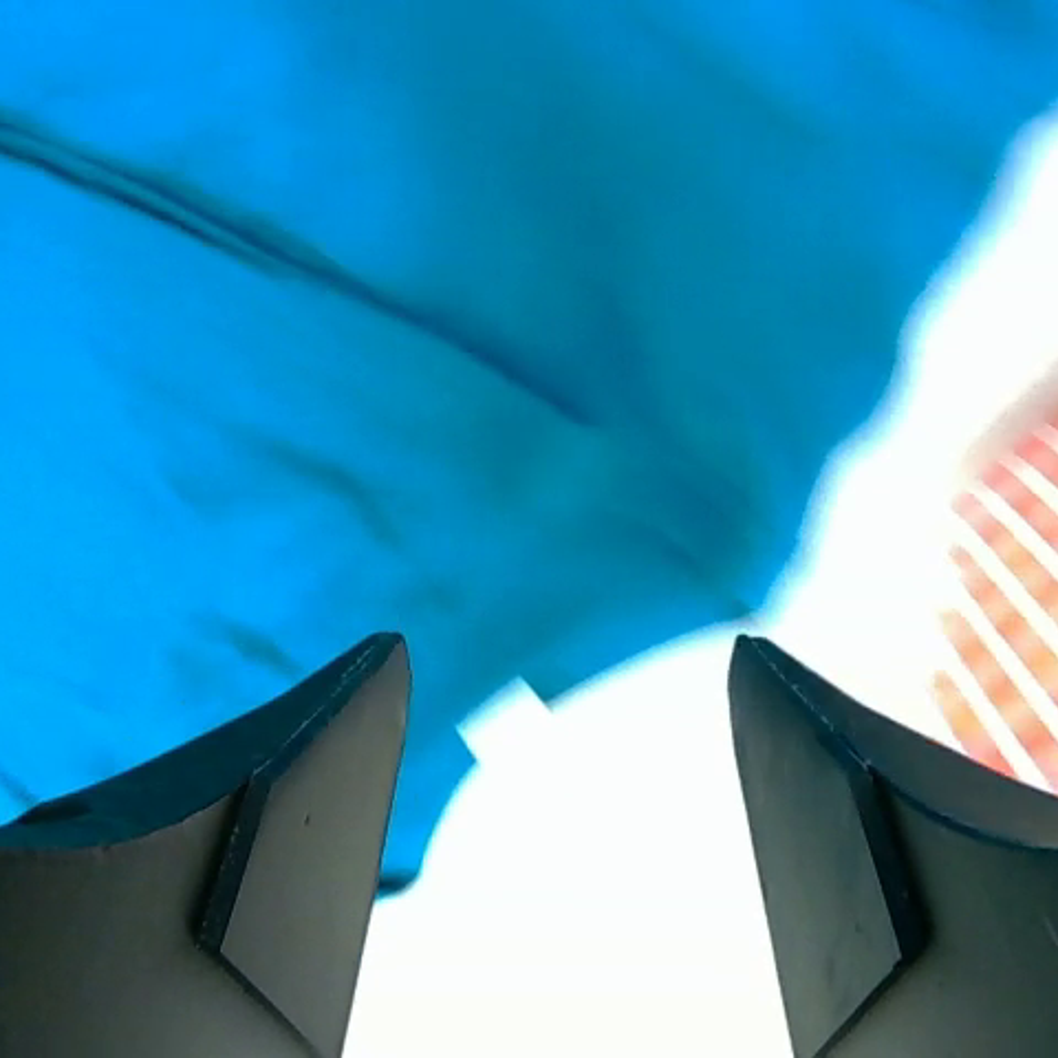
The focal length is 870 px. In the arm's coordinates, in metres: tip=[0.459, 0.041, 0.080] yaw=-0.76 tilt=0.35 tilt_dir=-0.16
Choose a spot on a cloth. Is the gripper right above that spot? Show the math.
Cloth: at (311, 325)
Where the gripper would land: (482, 443)
Gap right in the picture ≈ -0.032 m
Gap up in the picture ≈ 0.035 m
Picture right, in the arm's axes = (cos(yaw), sin(yaw)) = (cos(-0.76), sin(-0.76)) = (0.725, -0.689)
Picture up, in the arm's axes = (-sin(yaw), cos(yaw)) = (0.689, 0.725)
Move = gap right × picture right + gap up × picture up = -0.032 × (0.725, -0.689) + 0.035 × (0.689, 0.725) = (0.001, 0.047) m
Goal = tip + move = (0.459, 0.041) + (0.001, 0.047) = (0.460, 0.088) m
Distance to move = √(0.001² + 0.047²) = 0.047 m
Lined up (within 0.02 m)? 0.047 ≥ 0.02, so no
